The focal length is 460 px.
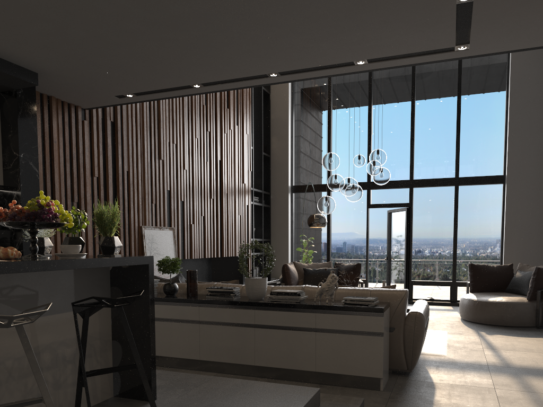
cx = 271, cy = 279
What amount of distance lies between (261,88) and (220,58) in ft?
21.6

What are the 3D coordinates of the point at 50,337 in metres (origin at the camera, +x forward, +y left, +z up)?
(2.51, 1.20, -0.32)

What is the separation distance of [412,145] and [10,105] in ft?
24.5

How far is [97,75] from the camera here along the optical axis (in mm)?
3918

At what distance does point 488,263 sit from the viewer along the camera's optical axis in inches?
358

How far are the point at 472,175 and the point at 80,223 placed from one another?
26.9 feet

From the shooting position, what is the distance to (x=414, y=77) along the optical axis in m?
9.23

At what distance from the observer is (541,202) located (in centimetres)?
845

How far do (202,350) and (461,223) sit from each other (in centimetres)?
674

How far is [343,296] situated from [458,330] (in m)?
3.03

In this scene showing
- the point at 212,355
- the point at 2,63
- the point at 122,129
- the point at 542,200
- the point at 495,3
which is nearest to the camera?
the point at 495,3

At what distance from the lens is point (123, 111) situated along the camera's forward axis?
5.44 metres

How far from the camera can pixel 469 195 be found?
912 centimetres

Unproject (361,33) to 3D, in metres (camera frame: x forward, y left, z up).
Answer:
(3.14, -0.61, 1.67)

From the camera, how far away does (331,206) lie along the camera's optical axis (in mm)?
5914

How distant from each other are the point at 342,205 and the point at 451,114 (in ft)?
8.99

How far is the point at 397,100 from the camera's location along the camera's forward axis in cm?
948

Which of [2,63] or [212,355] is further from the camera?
[212,355]

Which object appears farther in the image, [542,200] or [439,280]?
[439,280]

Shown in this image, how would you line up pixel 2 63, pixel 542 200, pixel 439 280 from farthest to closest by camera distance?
pixel 439 280, pixel 542 200, pixel 2 63

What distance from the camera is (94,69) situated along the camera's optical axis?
3789 millimetres

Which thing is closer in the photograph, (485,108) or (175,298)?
(175,298)

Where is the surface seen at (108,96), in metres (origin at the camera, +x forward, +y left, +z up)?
(4.48, 1.57, 1.76)
